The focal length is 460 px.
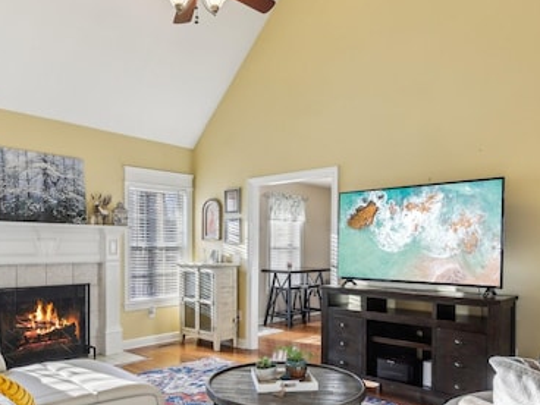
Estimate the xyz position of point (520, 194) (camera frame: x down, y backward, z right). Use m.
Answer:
(-0.05, -3.73, 1.94)

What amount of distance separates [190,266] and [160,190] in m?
1.07

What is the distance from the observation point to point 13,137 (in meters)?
4.53

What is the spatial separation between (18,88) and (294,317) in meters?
5.43

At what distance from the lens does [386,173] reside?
447 cm

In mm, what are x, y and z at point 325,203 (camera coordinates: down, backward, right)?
(35, -8881, 1028)

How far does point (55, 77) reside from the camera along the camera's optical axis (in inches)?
179

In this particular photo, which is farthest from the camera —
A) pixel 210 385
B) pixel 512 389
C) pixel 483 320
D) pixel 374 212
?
pixel 374 212

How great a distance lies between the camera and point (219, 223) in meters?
5.86

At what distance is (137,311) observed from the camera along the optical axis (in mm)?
5500

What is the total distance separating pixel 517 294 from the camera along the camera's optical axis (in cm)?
369

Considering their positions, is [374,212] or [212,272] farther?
[212,272]

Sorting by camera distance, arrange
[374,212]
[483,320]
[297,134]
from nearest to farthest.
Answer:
[483,320] < [374,212] < [297,134]

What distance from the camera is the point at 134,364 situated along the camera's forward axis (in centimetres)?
467

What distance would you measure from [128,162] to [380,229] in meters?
3.11

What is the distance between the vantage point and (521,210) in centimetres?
371

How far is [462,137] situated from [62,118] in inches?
157

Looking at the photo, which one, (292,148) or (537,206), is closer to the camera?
(537,206)

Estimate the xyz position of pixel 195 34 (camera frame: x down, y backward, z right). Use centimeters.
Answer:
(-178, -498, -80)

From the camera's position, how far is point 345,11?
4820mm

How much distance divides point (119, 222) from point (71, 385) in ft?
9.87

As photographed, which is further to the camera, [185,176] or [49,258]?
[185,176]

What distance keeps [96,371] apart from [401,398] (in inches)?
99.2
